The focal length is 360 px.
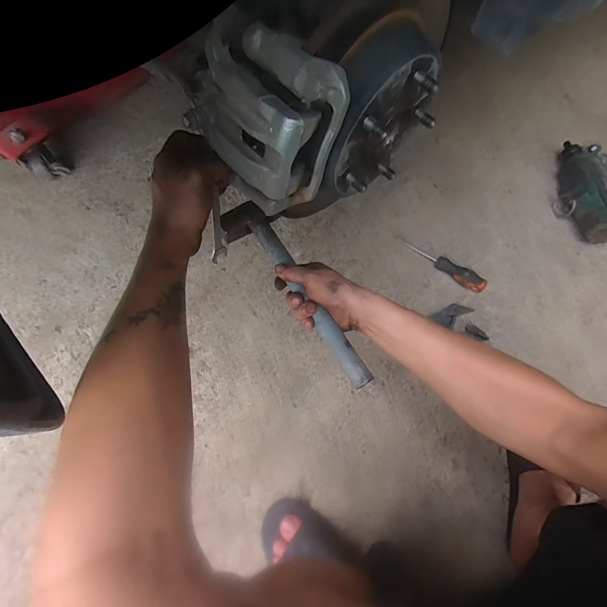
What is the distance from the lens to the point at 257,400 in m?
0.615

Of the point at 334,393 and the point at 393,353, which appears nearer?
the point at 393,353

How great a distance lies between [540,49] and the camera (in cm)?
84.0

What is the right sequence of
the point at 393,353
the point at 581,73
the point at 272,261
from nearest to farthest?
1. the point at 393,353
2. the point at 272,261
3. the point at 581,73

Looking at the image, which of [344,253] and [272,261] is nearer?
[272,261]

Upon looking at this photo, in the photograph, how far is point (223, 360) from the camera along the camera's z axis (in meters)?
0.644

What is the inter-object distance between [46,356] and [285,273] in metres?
0.487

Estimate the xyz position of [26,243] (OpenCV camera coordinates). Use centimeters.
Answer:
(-55.6, -12.1, 71.7)

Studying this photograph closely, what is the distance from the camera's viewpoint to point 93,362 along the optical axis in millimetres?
235

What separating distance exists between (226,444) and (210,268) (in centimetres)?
32.7

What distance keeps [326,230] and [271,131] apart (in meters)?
0.467

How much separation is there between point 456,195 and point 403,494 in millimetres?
606

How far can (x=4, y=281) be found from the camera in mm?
691

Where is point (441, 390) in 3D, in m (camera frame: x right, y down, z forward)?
(0.155, 0.097, 0.402)

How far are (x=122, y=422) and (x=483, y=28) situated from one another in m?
0.738

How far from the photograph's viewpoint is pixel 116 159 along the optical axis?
2.593ft

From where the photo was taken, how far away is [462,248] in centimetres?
73.5

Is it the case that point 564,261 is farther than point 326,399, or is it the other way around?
point 564,261

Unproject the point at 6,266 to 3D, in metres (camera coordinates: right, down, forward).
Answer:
(-0.582, -0.073, 0.702)

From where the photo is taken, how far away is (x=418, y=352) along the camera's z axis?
409 mm

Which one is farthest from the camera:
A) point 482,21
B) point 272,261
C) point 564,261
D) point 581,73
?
point 581,73

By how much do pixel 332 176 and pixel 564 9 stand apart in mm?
456

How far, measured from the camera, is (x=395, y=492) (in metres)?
0.570
